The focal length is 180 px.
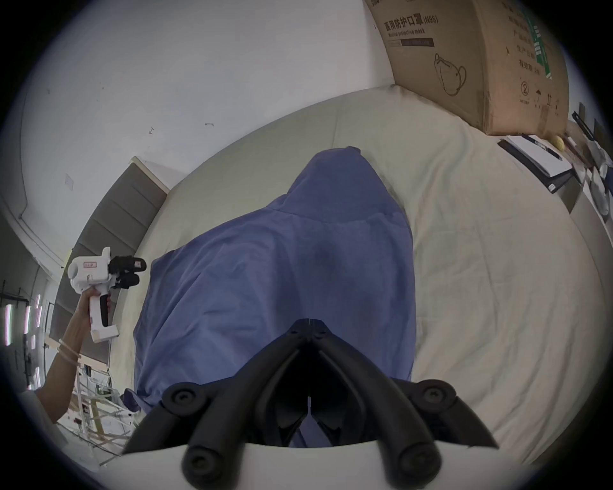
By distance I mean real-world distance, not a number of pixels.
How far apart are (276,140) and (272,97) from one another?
0.365 metres

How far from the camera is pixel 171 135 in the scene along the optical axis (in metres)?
0.712

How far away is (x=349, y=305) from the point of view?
0.571 feet

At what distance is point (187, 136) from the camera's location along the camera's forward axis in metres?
0.742

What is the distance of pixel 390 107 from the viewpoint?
1.310 ft

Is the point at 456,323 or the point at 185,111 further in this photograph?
the point at 185,111

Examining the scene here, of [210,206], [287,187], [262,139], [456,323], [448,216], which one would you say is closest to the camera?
[456,323]

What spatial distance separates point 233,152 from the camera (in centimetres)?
67.3

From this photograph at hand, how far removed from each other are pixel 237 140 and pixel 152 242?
64.8 centimetres

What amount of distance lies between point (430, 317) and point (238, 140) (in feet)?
3.241

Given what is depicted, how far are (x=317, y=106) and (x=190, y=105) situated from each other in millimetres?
638

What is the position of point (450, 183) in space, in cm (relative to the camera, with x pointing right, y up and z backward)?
(20.9, 9.0, -19.9)

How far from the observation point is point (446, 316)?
0.132 meters

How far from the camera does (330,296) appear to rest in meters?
0.186

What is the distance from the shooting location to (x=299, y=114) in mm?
632

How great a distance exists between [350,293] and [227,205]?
0.359m

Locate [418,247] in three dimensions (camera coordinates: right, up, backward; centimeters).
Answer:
(12.6, -0.2, -17.8)

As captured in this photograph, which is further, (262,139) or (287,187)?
(262,139)

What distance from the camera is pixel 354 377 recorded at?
0.055 metres

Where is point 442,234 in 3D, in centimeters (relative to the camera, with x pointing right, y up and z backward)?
(15.8, 1.3, -17.3)

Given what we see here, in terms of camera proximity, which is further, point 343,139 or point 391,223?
point 343,139

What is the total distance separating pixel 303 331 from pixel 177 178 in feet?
4.297

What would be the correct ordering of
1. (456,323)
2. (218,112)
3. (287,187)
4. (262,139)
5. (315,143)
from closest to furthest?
(456,323) < (287,187) < (315,143) < (262,139) < (218,112)
